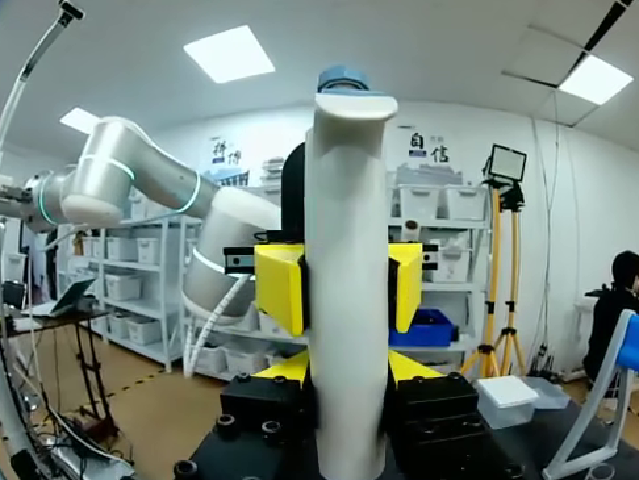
distance from camera to point (182, 368)	2.19 m
depth to point (579, 218)	1.84 m
Euclidean distance point (464, 108) to point (249, 329)	2.73 m
measured depth of point (502, 226)	2.01 m
